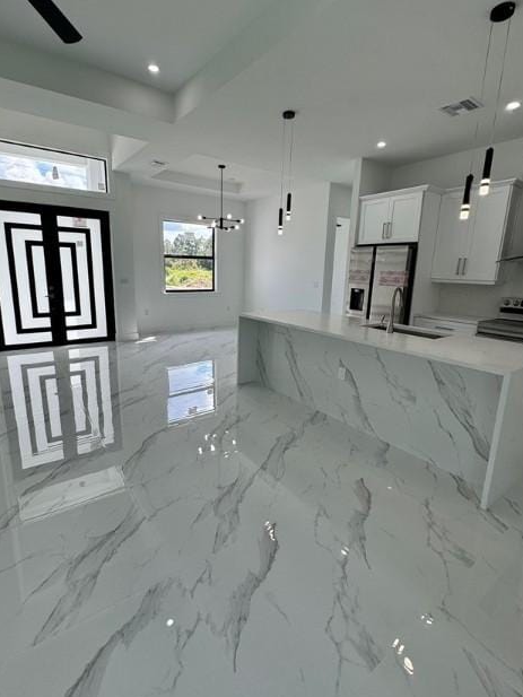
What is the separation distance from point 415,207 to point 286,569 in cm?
420

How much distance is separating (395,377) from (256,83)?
8.82ft

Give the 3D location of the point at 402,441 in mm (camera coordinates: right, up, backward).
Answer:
(1137, -749, -2863)

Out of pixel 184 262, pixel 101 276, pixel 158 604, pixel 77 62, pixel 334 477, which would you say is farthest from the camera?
pixel 184 262

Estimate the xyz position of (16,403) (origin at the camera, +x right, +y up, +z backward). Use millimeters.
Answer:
(-2567, -576, -3545)

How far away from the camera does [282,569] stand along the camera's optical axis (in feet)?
5.53

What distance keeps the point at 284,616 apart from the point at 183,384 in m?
3.00

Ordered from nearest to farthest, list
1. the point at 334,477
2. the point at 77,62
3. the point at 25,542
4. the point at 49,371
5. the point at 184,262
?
the point at 25,542
the point at 334,477
the point at 77,62
the point at 49,371
the point at 184,262

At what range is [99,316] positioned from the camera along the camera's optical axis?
20.7 feet

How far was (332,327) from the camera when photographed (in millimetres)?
3074

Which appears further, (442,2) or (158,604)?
(442,2)

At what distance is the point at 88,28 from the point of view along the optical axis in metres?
2.69

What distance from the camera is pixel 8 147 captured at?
16.1ft

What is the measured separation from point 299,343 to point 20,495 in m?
2.58

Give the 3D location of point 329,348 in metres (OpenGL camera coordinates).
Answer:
(0.63, 0.00, -3.31)

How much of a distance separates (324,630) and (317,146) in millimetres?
4663

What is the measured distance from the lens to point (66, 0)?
7.86 ft

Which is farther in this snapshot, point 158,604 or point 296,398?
point 296,398

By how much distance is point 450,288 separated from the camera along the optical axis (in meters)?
4.73

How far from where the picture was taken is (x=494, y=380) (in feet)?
7.66

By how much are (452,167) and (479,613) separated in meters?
4.81

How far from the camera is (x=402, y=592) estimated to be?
1612 mm
